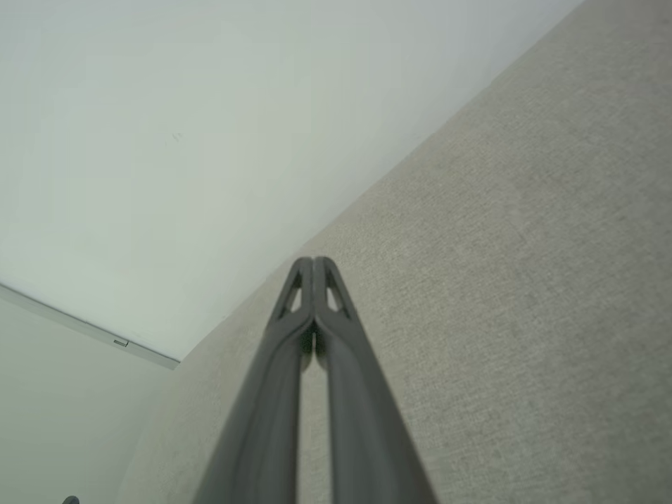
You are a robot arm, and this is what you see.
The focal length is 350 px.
1. Please report the distance between the lens and the spot at pixel (651, 341).
154 mm.
2. Tell me how far it is between the spot at pixel (199, 34) and the spot at pixel (158, 34).
65 mm.
3. Tell me how far it is between the spot at pixel (510, 55) and the spot at pixel (84, 17).
640 mm.
4. Tell me the distance from the viewpoint to the spot at pixel (158, 34).
492 mm.
